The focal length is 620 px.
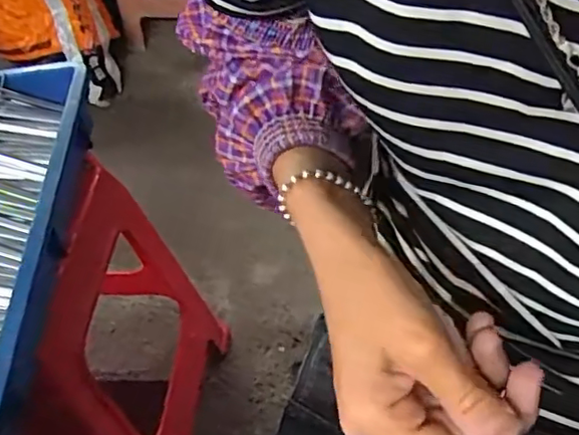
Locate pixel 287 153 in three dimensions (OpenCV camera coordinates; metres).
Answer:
(-0.001, -0.036, 0.349)

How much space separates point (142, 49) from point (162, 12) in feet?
0.441

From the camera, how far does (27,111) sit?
0.692 metres

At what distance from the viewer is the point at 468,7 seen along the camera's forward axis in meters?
0.245

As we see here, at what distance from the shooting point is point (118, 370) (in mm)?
1046

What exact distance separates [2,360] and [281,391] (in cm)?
60.4

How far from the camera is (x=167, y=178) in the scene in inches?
60.26

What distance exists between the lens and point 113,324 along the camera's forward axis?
41.81 inches

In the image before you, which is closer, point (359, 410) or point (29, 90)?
point (359, 410)

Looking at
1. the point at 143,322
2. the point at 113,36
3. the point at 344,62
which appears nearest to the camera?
the point at 344,62

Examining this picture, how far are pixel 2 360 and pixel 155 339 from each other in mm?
658

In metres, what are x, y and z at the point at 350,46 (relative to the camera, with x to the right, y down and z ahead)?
(0.029, -0.081, 0.290)

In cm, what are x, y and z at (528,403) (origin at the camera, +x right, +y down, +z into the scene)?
(10.1, 7.8, 26.2)

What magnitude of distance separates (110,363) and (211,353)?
0.581 ft

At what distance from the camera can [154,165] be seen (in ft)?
4.932

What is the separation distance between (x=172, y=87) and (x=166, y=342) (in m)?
0.745

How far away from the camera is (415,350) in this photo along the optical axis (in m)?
0.251

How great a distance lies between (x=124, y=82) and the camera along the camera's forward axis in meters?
1.459

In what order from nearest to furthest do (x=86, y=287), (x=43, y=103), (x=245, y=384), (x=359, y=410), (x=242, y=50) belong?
1. (x=359, y=410)
2. (x=242, y=50)
3. (x=86, y=287)
4. (x=43, y=103)
5. (x=245, y=384)

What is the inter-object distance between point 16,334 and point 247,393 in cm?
56.7

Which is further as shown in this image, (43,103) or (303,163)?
(43,103)

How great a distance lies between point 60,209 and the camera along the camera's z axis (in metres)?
0.583

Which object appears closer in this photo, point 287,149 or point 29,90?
point 287,149
